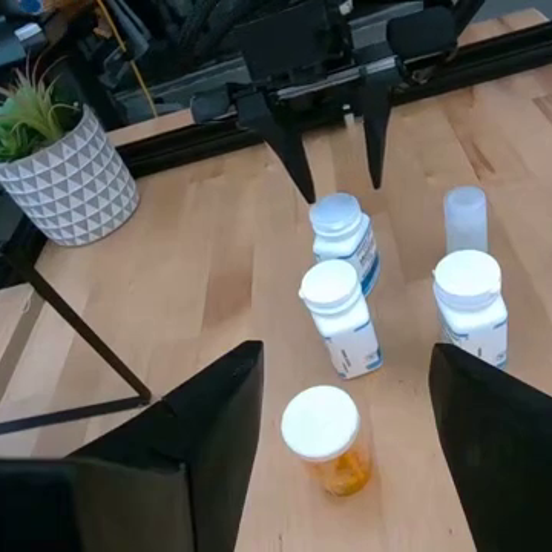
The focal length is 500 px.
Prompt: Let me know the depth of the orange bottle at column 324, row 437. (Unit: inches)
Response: 11.0 inches

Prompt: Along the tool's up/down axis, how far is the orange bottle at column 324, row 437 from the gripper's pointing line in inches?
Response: down: 4.8 inches

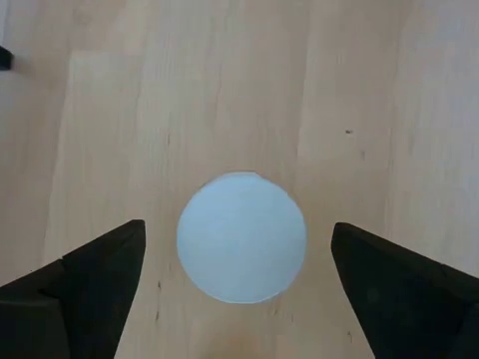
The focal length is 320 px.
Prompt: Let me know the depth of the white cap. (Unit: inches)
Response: 4.4 inches

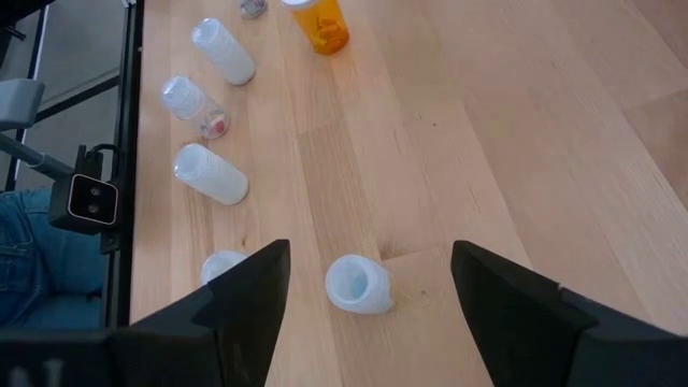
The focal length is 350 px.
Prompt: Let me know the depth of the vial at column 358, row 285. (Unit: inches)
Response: 7.8 inches

